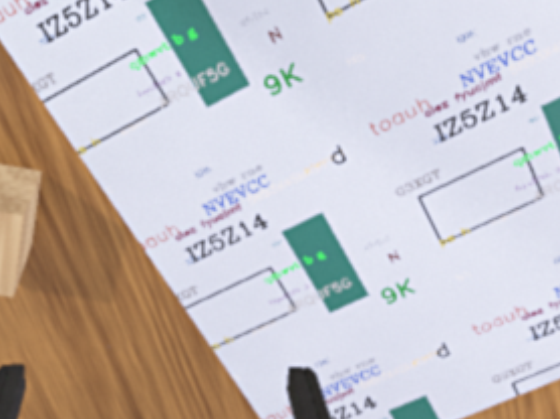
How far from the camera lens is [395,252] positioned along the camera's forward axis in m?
0.297

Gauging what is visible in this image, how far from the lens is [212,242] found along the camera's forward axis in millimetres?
281

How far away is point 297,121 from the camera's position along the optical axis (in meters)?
0.259

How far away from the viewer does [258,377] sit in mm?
320

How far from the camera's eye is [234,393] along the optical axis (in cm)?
32.3
